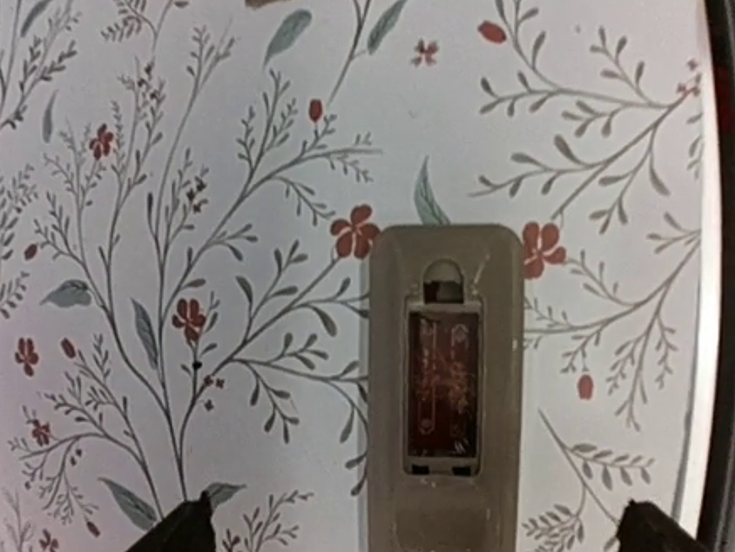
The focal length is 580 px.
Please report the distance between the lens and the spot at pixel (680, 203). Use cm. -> 17.4 cm.
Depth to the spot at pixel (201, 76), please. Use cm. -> About 21.7 cm from the camera.
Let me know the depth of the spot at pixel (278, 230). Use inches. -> That's 8.2 in.
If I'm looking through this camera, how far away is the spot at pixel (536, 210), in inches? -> It's roughly 7.3 in from the lens.
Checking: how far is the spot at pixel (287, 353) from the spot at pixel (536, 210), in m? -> Roughly 0.101 m.
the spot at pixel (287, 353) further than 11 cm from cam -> yes
